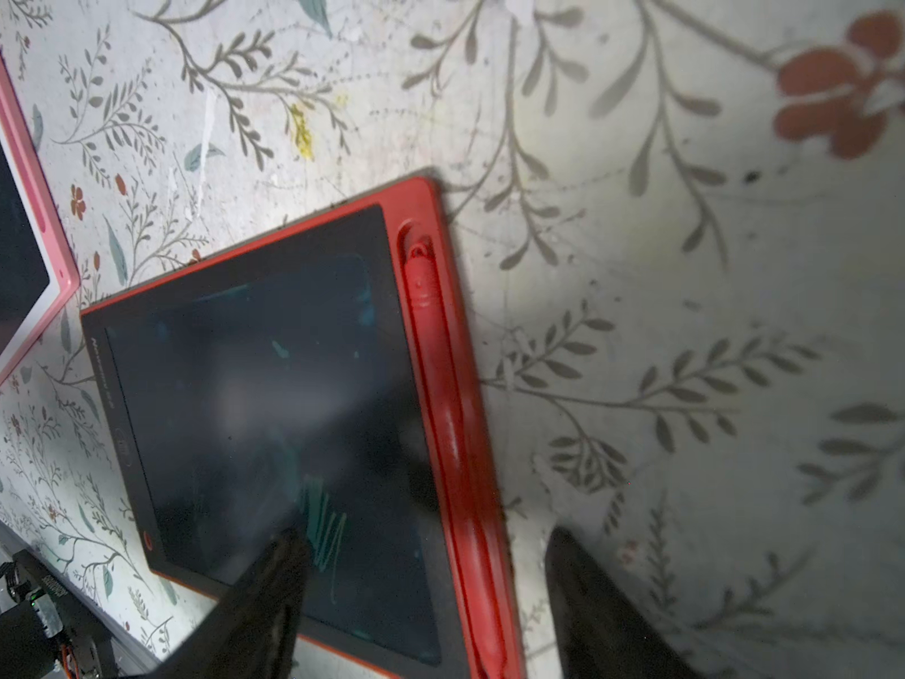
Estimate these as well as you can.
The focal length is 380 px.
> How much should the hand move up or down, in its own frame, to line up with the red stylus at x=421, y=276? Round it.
It's 6 centimetres up in the gripper's frame.
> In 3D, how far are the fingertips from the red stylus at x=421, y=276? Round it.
Estimated at 6 centimetres.
